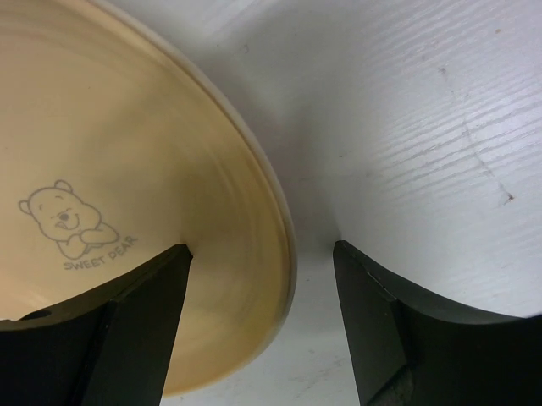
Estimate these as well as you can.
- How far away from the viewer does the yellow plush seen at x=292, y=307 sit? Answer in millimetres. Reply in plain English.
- No yellow plush in view, so I can't say.
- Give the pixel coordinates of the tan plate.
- x=127, y=169
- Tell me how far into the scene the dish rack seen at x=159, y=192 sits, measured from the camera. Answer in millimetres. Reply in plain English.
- I don't see the dish rack anywhere in the frame.
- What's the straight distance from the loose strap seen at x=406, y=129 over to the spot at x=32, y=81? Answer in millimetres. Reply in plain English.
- I can't see the loose strap here.
